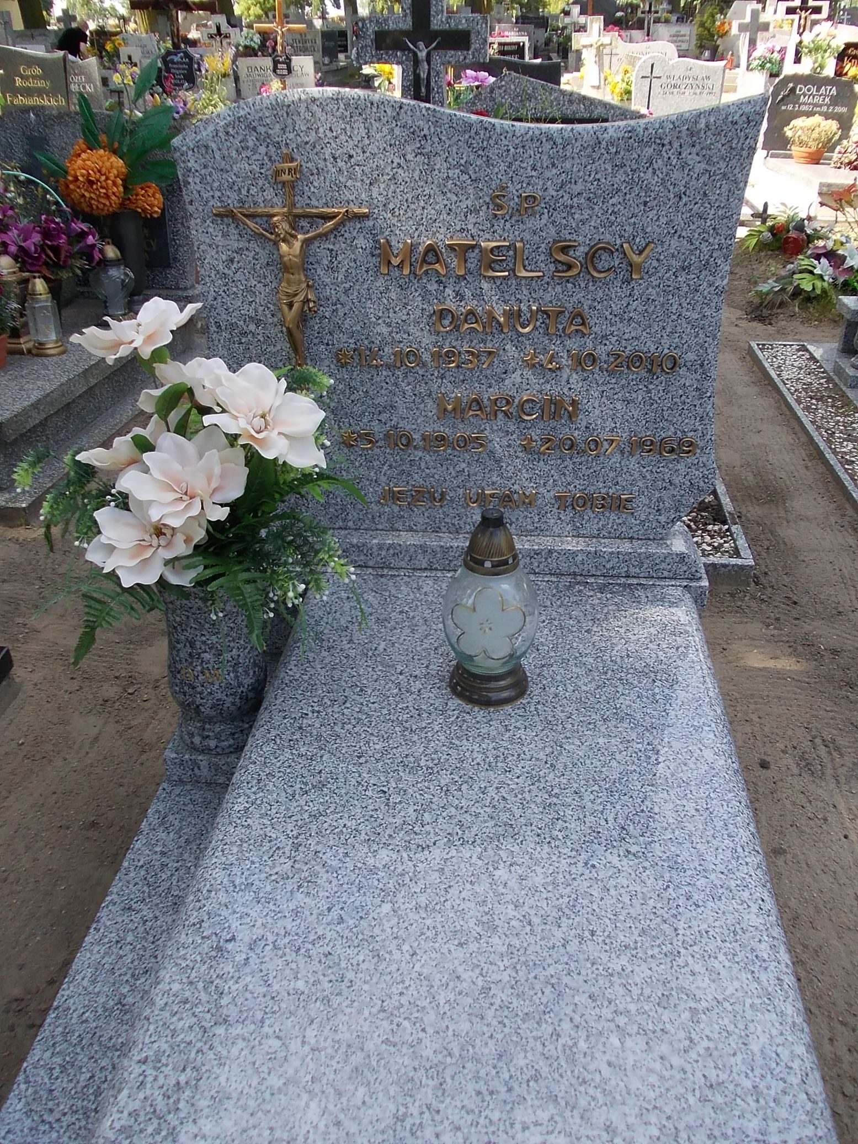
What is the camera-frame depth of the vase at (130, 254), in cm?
397.1
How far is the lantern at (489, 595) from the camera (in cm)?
131.6
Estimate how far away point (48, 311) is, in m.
3.23
